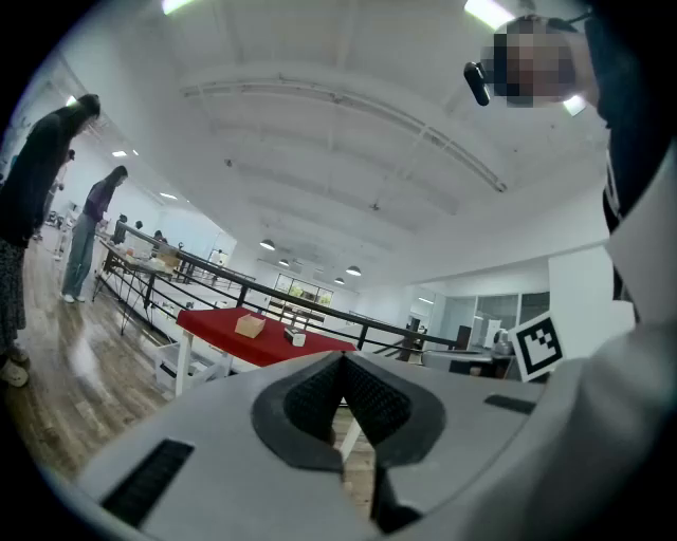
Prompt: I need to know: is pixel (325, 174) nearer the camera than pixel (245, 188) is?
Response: Yes.

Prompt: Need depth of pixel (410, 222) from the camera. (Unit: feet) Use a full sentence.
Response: Seen from the camera, pixel (410, 222) lies at a depth of 13.1 feet.

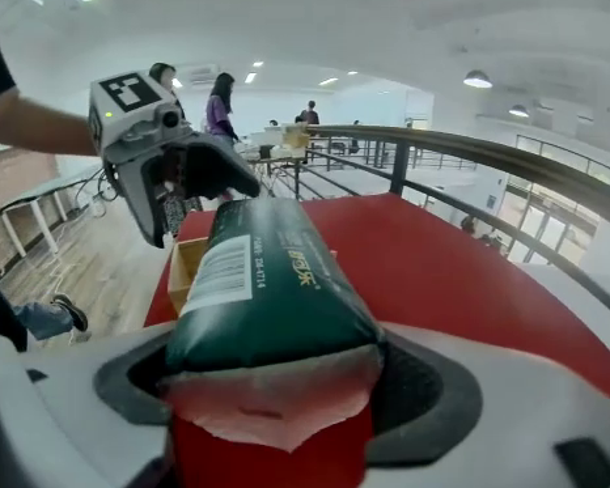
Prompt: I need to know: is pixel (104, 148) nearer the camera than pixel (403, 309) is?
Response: Yes.

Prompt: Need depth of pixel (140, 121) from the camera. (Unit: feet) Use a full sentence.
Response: Seen from the camera, pixel (140, 121) lies at a depth of 0.4 feet.

